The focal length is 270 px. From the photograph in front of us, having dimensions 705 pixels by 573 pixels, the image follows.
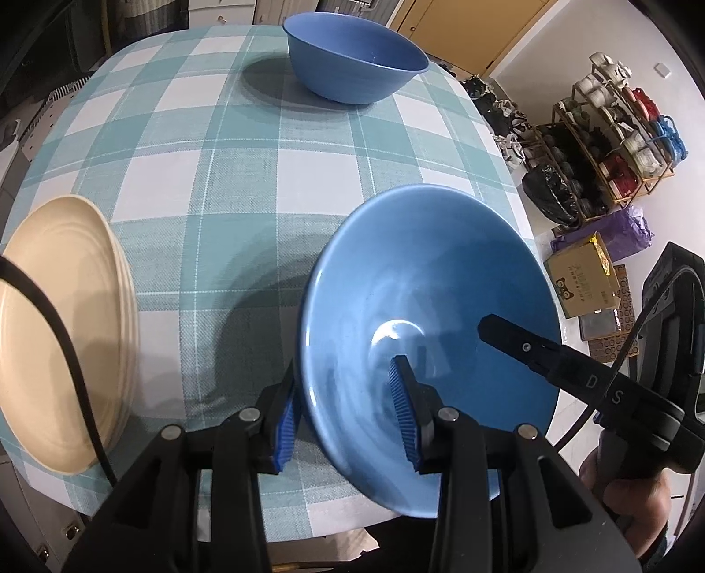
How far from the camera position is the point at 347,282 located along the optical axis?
13.9 cm

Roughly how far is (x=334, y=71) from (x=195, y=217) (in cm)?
18.1

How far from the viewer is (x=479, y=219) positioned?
0.488ft

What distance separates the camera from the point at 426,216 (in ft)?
0.481

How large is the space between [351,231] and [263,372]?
0.113m

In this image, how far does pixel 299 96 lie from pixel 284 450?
12.88 inches

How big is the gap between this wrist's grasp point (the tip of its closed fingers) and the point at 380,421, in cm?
4.8

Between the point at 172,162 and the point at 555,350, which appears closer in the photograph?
the point at 555,350

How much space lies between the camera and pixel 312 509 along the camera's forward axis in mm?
149

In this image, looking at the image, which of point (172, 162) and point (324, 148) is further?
point (324, 148)

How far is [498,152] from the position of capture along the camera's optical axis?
349 millimetres

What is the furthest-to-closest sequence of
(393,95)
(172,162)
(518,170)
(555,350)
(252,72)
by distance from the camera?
(518,170), (393,95), (252,72), (172,162), (555,350)

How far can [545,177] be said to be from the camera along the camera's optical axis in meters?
0.773

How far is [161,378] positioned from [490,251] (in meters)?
0.237

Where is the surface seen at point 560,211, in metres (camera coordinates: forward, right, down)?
(0.707, 0.740, -0.285)

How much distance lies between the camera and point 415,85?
1.090 feet

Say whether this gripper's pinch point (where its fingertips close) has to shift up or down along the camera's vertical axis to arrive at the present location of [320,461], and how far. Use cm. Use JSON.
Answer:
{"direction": "down", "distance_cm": 8.4}

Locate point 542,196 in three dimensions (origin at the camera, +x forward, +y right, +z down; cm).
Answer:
(74.4, 68.8, -34.2)

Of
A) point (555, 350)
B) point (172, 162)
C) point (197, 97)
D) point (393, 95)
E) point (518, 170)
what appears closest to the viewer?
point (555, 350)

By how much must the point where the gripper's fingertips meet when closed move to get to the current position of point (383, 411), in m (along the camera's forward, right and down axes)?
(0.024, 0.021, 0.039)

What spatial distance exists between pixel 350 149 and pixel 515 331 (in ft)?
0.721

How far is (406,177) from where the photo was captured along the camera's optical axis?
25.6cm

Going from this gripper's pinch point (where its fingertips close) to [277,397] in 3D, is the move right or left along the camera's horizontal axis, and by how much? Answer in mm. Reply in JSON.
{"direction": "left", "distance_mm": 25}

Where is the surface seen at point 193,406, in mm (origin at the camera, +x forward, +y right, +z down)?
(146, -104, 76)

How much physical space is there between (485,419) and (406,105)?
375mm

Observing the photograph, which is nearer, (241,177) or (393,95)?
(241,177)

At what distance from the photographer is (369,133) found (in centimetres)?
26.0
